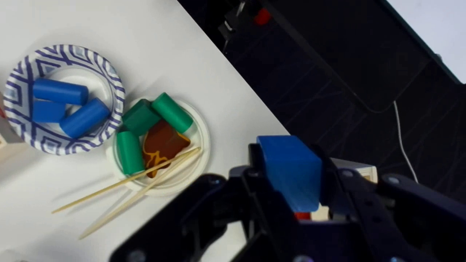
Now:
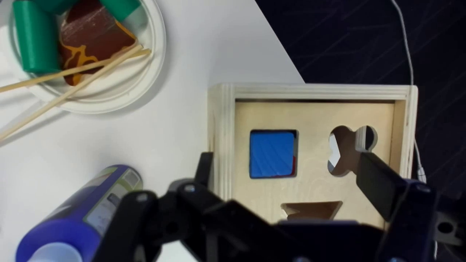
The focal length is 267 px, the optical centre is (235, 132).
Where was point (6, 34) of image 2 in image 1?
[111, 151]
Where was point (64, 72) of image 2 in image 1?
[147, 171]
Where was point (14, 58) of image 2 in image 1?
[115, 166]
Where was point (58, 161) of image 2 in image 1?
hidden
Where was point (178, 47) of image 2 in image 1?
[217, 141]
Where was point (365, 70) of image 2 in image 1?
[354, 105]
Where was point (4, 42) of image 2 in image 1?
[109, 157]
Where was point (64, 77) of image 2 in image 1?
[147, 173]
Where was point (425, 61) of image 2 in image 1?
[406, 91]
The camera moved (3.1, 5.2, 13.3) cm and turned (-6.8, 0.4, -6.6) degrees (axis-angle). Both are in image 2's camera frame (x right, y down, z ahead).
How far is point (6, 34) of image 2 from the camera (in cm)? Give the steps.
Same point in image 1: (111, 151)
Lens distortion: small
Corrected for the turn = (111, 151) rotated by (6.8, -0.4, 6.6) degrees = (109, 105)
Disparity in x = 109 − 6 = 103 px
Pixels from centre = 109 − 235 = -126 px
Depth = (focal length × move right − pixels from centre × move ahead) ÷ disparity = (267 × 3.1 − (-126) × 13.3) ÷ 103 = (827.7 − (-1675.8)) ÷ 103 = 2503.5 ÷ 103 = 24.3 cm
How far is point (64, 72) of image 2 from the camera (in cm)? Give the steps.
Same point in image 1: (147, 171)
Lens distortion: small
Corrected for the turn = (147, 171) rotated by (6.8, -0.4, 6.6) degrees = (144, 129)
Disparity in x = 144 − 64 = 80 px
Pixels from centre = 144 − 235 = -91 px
Depth = (focal length × move right − pixels from centre × move ahead) ÷ disparity = (267 × 3.1 − (-91) × 13.3) ÷ 80 = (827.7 − (-1210.3)) ÷ 80 = 2038 ÷ 80 = 25.5 cm
